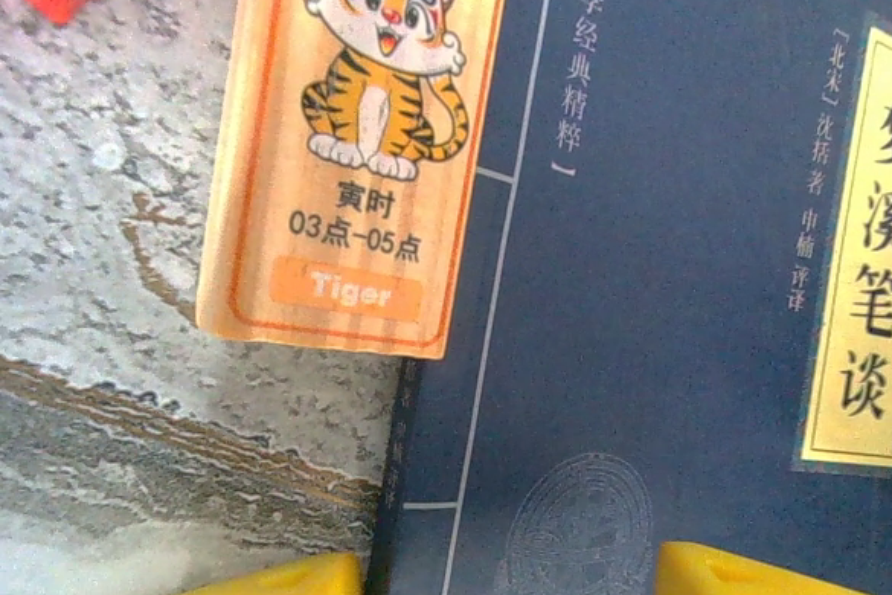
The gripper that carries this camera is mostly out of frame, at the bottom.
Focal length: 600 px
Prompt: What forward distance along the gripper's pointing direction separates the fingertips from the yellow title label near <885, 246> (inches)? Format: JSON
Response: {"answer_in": 2.3}

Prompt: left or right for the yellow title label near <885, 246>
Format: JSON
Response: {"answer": "right"}

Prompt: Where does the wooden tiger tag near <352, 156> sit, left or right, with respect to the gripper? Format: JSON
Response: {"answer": "left"}

